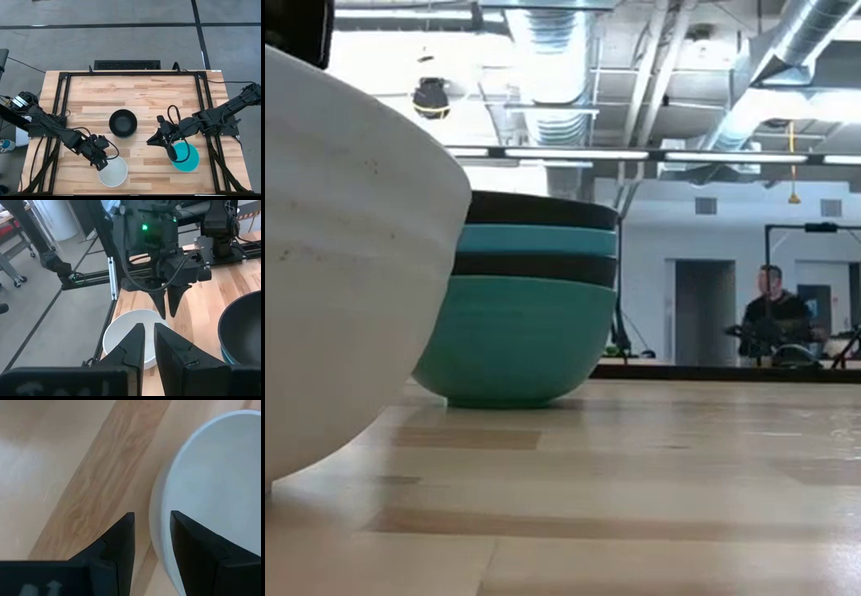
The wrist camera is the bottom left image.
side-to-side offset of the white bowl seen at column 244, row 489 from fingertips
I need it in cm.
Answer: Just about 9.6 cm to the right.
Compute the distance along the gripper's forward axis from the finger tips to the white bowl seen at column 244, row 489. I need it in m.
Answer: About 0.084 m, forward only.
